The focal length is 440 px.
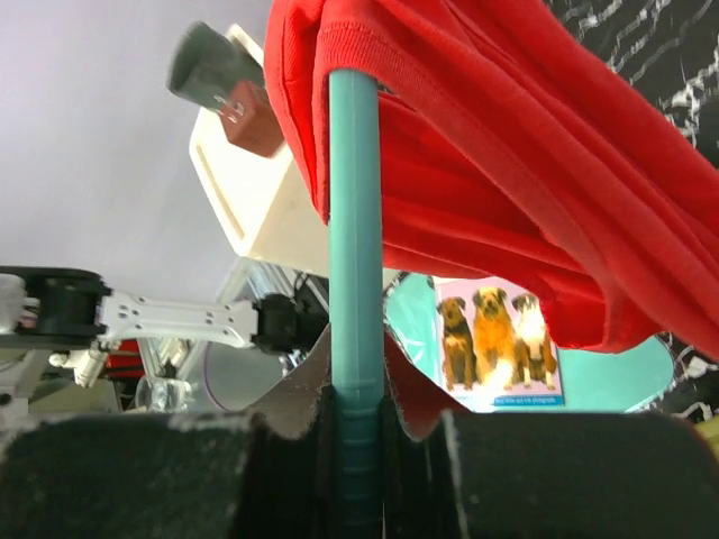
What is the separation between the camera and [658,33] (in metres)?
0.488

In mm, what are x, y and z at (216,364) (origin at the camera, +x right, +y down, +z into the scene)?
(-321, 196, 953)

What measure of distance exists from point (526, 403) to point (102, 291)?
0.520 metres

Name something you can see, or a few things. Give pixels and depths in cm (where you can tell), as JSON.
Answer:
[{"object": "red fabric", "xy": [494, 147]}, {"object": "bar", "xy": [356, 225], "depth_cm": 9.0}]

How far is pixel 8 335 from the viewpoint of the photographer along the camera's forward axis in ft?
1.552

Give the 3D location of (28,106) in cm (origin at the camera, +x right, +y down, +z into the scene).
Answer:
(-46.9, -23.5, 60.8)

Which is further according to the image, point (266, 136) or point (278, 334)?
point (278, 334)

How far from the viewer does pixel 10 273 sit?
0.485m

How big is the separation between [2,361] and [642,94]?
110.2 cm

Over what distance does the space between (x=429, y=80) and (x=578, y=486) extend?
93mm

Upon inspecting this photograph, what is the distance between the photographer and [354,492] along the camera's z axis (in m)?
0.088

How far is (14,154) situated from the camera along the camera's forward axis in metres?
0.636

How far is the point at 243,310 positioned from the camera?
2.036 ft

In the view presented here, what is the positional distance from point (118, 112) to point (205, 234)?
27.9 centimetres

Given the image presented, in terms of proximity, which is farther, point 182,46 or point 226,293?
point 226,293

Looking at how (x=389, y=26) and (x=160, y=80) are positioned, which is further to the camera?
(x=160, y=80)

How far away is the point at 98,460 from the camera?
0.032m

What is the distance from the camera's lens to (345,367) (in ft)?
0.296
